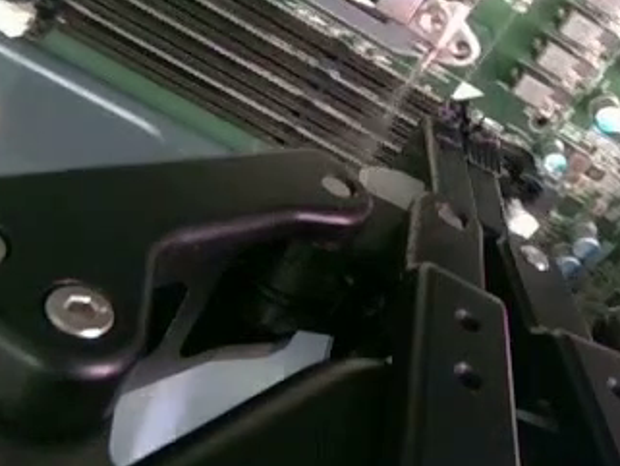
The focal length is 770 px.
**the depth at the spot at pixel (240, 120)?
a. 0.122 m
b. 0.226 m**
b. 0.226 m

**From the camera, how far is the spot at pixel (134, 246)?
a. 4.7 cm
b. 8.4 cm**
b. 8.4 cm

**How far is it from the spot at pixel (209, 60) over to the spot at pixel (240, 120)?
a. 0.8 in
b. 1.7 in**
a. 0.8 in

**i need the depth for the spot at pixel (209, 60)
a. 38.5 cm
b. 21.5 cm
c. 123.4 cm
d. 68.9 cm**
b. 21.5 cm

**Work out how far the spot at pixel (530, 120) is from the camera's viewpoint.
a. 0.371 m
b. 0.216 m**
b. 0.216 m

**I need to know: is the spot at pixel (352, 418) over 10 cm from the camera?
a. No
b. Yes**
a. No

